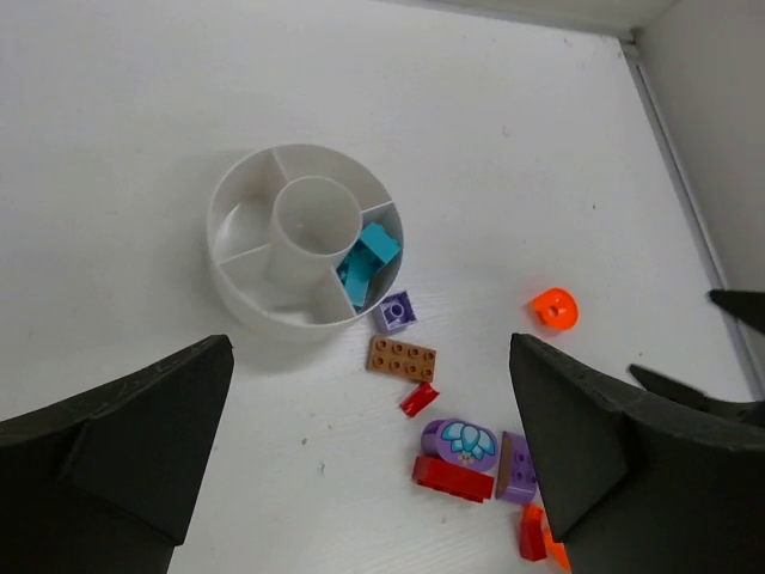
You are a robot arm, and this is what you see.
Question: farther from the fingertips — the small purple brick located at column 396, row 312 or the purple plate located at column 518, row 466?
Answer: purple plate

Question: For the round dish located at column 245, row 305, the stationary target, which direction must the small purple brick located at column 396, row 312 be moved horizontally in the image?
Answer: left

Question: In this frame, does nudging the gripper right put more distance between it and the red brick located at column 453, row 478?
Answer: no

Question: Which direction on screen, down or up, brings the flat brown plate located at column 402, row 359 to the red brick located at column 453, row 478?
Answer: down

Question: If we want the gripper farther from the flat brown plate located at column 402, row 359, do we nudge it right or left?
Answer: left

